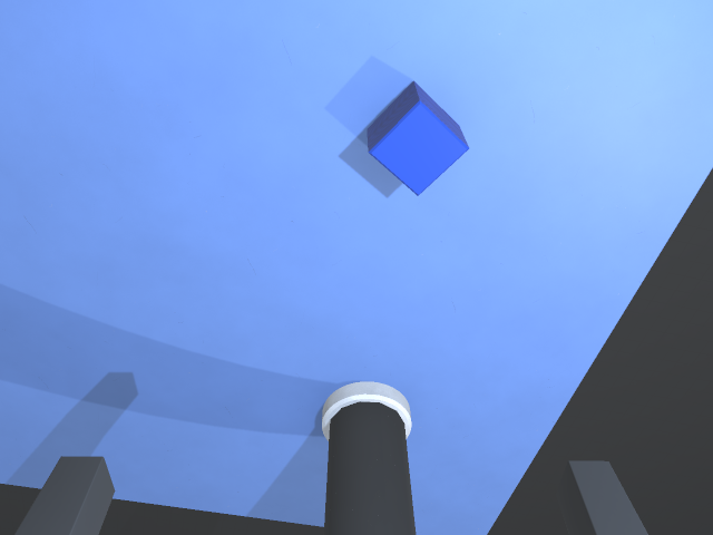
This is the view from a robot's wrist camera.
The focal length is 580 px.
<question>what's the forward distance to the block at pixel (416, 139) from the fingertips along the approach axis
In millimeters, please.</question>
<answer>around 280 millimeters</answer>
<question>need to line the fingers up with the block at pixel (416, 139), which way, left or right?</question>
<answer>right</answer>
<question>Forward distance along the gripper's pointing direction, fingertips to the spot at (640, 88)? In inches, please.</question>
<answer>around 12.9 inches</answer>
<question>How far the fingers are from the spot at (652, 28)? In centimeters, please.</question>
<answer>around 38.9 centimeters</answer>
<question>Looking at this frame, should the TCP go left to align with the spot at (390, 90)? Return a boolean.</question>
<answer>false</answer>
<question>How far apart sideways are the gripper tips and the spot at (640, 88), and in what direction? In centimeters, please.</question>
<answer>21.0 centimeters right</answer>
